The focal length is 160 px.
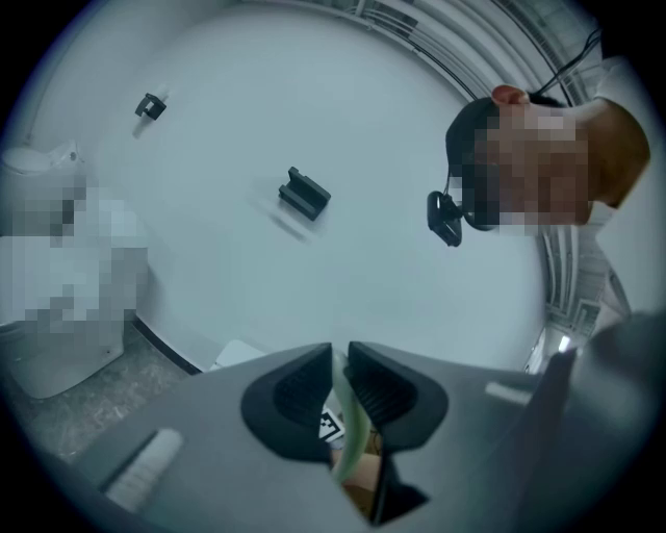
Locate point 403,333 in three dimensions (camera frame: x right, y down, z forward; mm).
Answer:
(333, 335, 712)

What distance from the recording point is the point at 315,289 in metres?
0.612

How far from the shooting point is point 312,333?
2.077 feet

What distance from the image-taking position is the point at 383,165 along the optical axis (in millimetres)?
591

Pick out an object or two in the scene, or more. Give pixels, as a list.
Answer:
- handle [352,422]

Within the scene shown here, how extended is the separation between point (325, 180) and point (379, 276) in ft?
1.468

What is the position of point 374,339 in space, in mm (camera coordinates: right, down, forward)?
(177, 346, 688)

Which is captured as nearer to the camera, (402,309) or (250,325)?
(250,325)

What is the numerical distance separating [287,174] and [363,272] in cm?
49.3

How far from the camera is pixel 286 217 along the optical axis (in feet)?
1.836

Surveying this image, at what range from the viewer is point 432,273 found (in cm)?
69.3

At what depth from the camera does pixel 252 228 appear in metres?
0.541

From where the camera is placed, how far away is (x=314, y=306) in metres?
0.619

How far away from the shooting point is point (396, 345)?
71.6 cm

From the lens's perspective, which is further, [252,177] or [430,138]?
[430,138]

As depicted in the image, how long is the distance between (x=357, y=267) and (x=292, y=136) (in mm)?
600

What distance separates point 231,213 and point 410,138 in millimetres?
873
